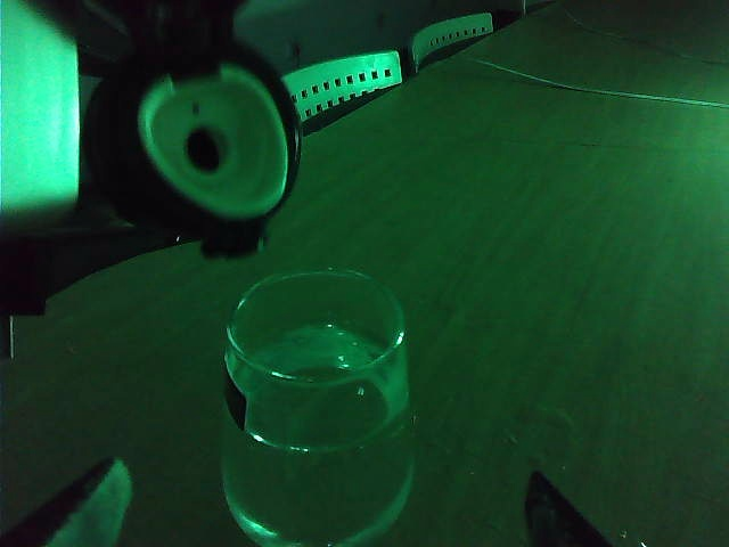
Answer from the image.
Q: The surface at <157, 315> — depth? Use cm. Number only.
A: 51.3
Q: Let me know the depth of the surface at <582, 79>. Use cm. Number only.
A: 122.0
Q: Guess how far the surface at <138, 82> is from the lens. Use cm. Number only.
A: 14.2
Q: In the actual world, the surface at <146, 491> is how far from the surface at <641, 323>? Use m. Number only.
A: 0.468
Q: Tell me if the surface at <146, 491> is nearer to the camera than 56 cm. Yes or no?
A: Yes
